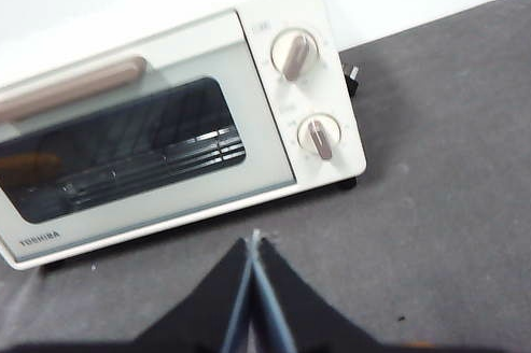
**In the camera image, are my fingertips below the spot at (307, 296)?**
no

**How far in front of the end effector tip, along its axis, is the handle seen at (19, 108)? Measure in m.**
0.24

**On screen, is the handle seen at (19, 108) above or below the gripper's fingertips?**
above

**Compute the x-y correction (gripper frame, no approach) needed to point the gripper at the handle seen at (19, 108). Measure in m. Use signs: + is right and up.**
-0.17, -0.03

